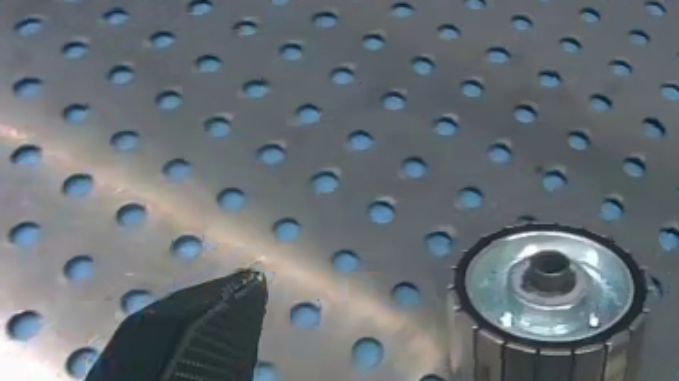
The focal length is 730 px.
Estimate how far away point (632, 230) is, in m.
0.220
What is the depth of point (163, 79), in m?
0.237
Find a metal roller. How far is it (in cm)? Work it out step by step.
Location: (548, 314)
Edge pixels: (451, 328), (643, 328)
Span in pixels = 643 - 451 = 192 px
True span ≈ 4.2 cm
Depth = focal length × true span / span in pixels = 730 × 4.2 / 192 = 16.0 cm
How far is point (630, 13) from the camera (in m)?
0.273
